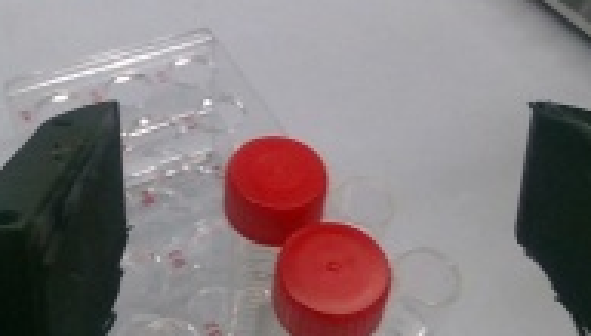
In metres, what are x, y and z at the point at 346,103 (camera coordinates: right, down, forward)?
(0.025, -0.033, 0.336)

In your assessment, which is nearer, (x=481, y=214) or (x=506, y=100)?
(x=481, y=214)

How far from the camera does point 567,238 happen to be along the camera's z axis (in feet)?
0.323

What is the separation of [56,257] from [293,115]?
255 millimetres

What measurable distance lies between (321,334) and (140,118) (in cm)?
12.4

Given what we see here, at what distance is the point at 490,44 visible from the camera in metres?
0.378

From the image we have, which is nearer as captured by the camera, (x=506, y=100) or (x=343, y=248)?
(x=343, y=248)

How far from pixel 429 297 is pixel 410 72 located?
0.229 meters

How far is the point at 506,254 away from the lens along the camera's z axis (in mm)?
282

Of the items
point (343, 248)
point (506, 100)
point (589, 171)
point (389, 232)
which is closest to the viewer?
point (589, 171)

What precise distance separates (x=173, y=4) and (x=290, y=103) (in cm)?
10.4

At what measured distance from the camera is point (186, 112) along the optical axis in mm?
224

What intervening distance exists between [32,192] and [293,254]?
0.056m

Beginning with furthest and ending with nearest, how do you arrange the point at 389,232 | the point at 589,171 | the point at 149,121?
1. the point at 389,232
2. the point at 149,121
3. the point at 589,171

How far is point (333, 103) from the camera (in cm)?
33.6

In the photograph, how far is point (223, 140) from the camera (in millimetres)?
217

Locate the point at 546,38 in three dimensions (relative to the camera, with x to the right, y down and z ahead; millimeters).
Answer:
(142, -74, 385)

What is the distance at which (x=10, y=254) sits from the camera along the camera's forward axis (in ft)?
0.230

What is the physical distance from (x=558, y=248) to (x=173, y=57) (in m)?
0.170

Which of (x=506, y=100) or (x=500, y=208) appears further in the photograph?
(x=506, y=100)

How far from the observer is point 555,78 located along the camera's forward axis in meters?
0.362

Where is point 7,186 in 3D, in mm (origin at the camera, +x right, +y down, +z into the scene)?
(-34, 2, 78)

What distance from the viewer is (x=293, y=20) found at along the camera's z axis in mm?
379
